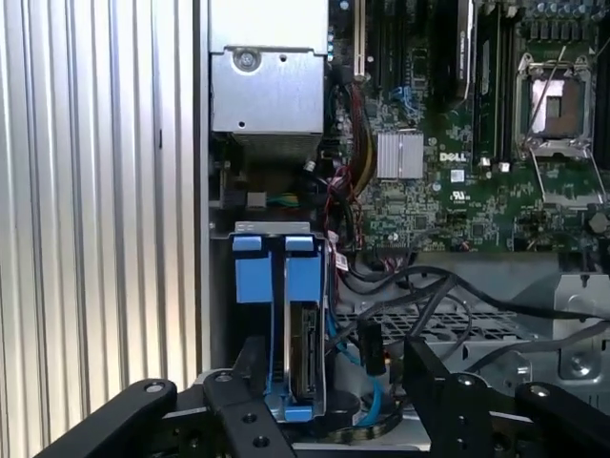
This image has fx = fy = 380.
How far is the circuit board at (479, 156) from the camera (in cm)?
35.8
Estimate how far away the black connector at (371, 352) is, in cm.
17.6
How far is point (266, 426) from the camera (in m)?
0.080
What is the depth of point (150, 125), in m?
0.369
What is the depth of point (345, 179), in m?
0.296
